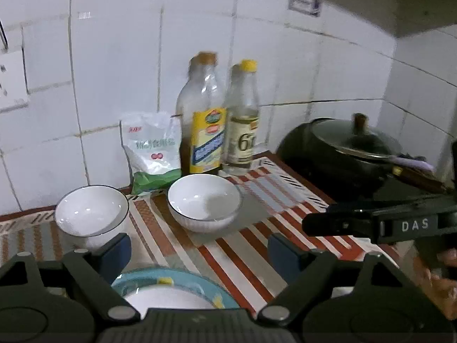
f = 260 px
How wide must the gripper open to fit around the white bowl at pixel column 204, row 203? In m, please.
Somewhere near 0.117 metres.
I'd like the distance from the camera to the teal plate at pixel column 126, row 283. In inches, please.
Maybe 11.5 inches.
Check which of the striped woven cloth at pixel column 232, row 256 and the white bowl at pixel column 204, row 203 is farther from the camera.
Looks like the white bowl.
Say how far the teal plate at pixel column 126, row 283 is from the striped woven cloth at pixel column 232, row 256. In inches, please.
That's roughly 6.7 inches.
